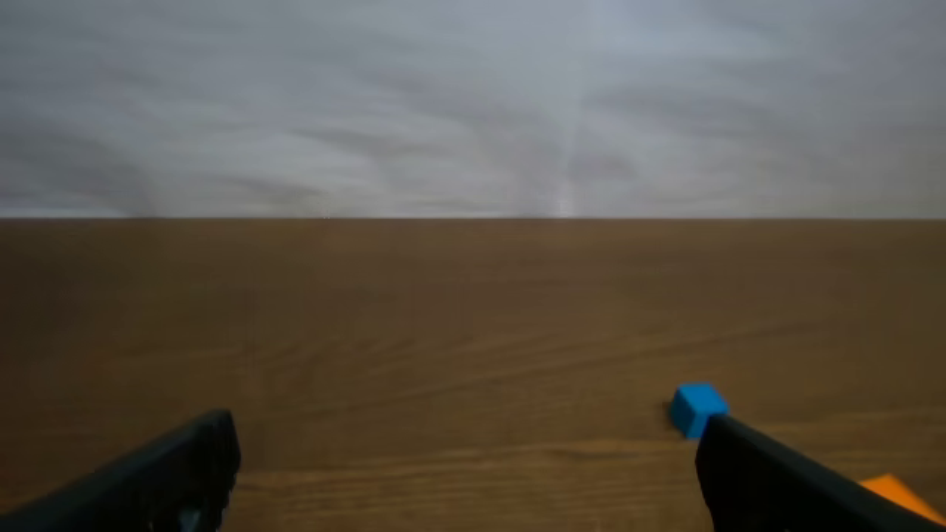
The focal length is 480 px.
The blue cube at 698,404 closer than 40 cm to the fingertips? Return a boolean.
true
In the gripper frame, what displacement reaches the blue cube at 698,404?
right: 15.6 cm, down: 16.5 cm, forward: 20.0 cm
